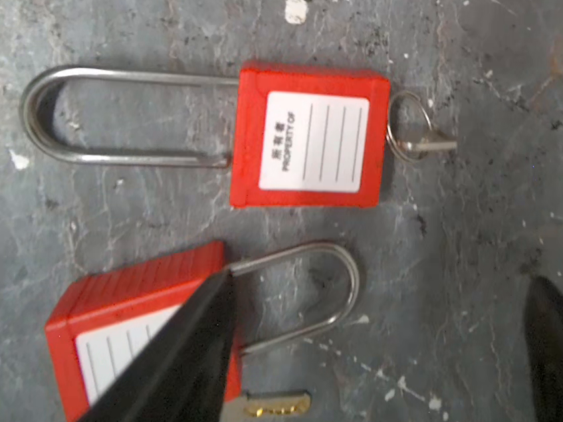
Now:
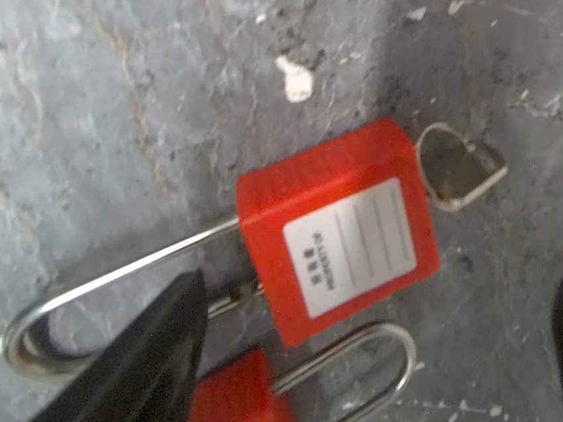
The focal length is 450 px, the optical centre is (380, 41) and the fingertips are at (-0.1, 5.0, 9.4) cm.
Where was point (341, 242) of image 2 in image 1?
[307, 133]
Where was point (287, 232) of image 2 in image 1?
[270, 99]
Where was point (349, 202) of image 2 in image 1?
[324, 100]
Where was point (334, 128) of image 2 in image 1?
[318, 54]
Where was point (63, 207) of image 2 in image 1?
[95, 58]
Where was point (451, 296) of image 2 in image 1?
[402, 253]
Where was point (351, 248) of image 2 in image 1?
[312, 143]
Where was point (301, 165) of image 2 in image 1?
[286, 69]
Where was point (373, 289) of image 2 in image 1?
[318, 191]
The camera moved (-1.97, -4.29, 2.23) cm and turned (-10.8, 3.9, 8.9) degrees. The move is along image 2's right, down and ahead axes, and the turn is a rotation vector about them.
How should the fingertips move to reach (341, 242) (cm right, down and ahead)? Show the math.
Same point in image 1: (307, 133)
Lens distortion: small
Without the rotation = (307, 133) rotated by (10.8, -3.9, -8.9) degrees = (286, 60)
Parallax in y = 60 - 242 = -182 px
Pixels from centre = 60 - 41 = 19 px
Depth = (focal length * move down - pixels from centre * move ahead) / parallax = (450 * (-4.29) - 19 * 2.23) / (-182) = (-1930.5 - 42.37) / (-182) = -1972.87 / (-182) = 10.8 cm
Right of the camera ≈ -0.9 cm
Down from the camera ≈ 4.5 cm
Offset = (right, down, depth) - fingertips = (-0.9, 4.5, 10.8) - (-0.1, 5.0, 9.4) = (-0.8, -0.5, 1.4) cm
Would closing now pinch that exact spot? maybe
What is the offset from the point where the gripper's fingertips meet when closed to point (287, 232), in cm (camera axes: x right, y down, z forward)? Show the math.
Same point in image 1: (270, 99)
Lens distortion: small
Without the rotation = (270, 99) rotated by (10.8, -3.9, -8.9) degrees = (242, 33)
Parallax in y = 33 - 232 = -199 px
Pixels from centre = 33 - 41 = -8 px
Depth = (focal length * move down - pixels from centre * move ahead) / parallax = (450 * (-4.29) - (-8) * 2.23) / (-199) = (-1930.5 - (-17.84)) / (-199) = -1912.66 / (-199) = 9.6 cm
Right of the camera ≈ -2.0 cm
Down from the camera ≈ 3.8 cm
Offset = (right, down, depth) - fingertips = (-2.0, 3.8, 9.6) - (-0.1, 5.0, 9.4) = (-1.9, -1.2, 0.2) cm
Would closing now pinch that exact spot? maybe
